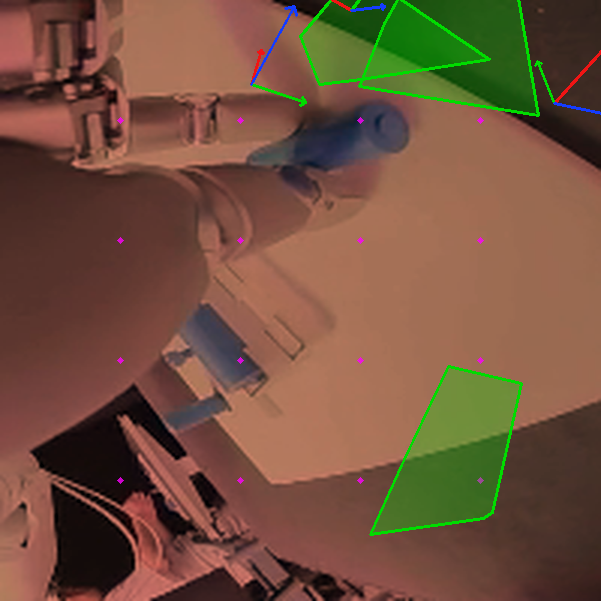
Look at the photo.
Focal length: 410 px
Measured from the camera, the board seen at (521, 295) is 10.9 cm away.
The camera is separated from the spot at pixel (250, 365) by 20.0 cm.
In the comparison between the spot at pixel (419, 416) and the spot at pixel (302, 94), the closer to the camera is the spot at pixel (302, 94).
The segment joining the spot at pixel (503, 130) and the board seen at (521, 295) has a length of 4.5 cm.
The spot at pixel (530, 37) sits 7.2 cm from the camera.
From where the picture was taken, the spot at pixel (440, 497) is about 20.2 cm away.
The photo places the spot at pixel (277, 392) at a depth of 25.5 cm.
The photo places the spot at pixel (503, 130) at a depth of 8.5 cm.
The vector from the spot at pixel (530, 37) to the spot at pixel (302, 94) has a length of 6.1 cm.
